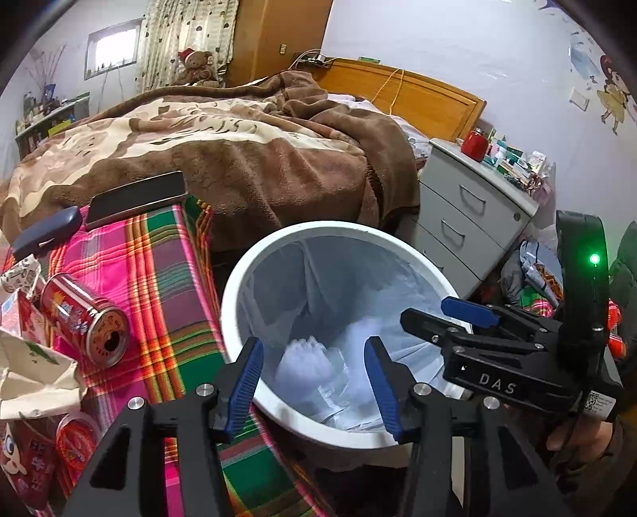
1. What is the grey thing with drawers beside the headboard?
A bedside cabinet
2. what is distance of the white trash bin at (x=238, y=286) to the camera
approx. 0.195 m
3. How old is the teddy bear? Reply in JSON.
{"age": null, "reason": "can't tell from the photo"}
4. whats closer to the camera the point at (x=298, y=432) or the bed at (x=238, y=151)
the point at (x=298, y=432)
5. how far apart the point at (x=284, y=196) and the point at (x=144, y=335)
approx. 0.450 m
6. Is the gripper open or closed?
The gripper is open.
